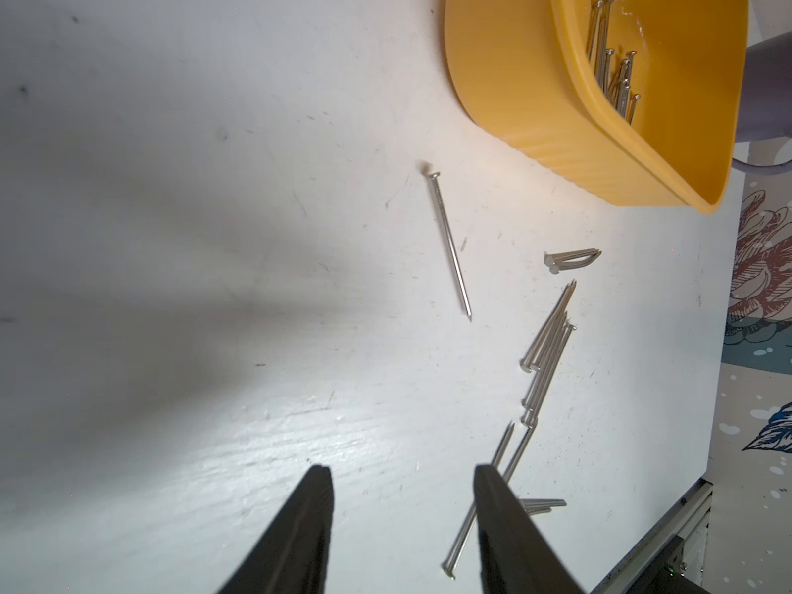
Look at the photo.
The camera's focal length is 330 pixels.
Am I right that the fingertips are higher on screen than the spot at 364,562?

Yep.

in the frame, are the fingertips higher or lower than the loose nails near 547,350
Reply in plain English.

The fingertips are lower in the frame.

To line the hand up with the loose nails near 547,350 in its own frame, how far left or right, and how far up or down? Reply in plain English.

It's 9.8 centimetres right and 5.2 centimetres down in the gripper's frame.

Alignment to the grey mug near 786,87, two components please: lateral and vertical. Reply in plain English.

Slide 31.5 centimetres right and 10.4 centimetres up.

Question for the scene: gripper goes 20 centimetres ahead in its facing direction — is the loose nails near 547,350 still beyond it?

Nope

